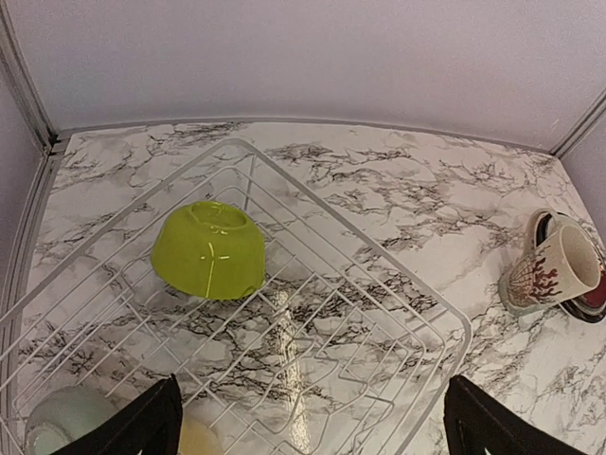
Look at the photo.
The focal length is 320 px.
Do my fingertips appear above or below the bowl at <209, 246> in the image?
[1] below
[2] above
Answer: [1]
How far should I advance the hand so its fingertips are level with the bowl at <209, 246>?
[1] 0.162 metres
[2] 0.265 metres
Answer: [1]
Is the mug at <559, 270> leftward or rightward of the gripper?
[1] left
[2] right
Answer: [2]
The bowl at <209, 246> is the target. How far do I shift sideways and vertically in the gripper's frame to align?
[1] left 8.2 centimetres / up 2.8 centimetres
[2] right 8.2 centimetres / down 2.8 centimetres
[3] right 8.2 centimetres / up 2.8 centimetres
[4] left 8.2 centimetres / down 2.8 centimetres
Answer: [4]
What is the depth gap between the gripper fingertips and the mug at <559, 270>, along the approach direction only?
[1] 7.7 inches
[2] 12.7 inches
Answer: [1]
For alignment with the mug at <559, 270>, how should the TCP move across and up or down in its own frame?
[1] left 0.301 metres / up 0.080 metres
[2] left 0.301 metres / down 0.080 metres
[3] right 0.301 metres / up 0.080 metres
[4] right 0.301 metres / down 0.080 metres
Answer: [4]
